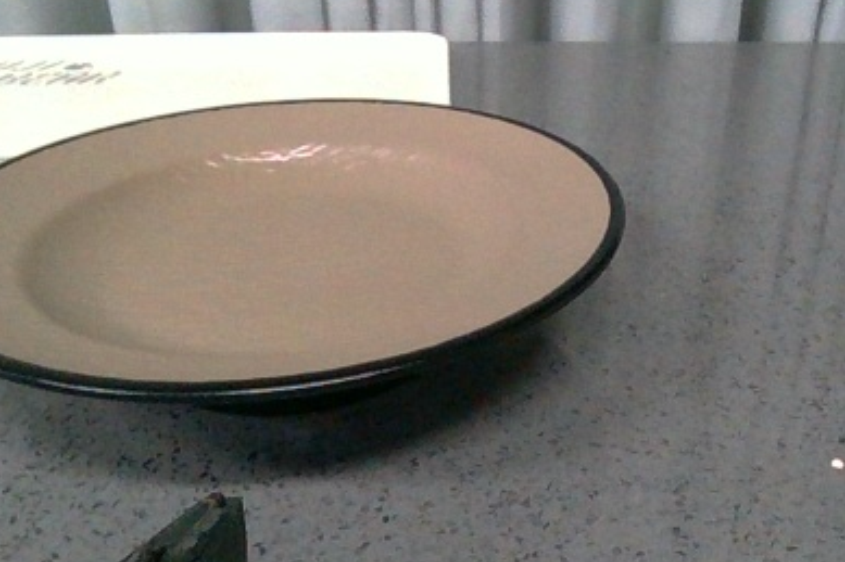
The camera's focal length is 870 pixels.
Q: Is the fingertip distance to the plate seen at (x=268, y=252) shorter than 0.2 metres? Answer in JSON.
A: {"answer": false}
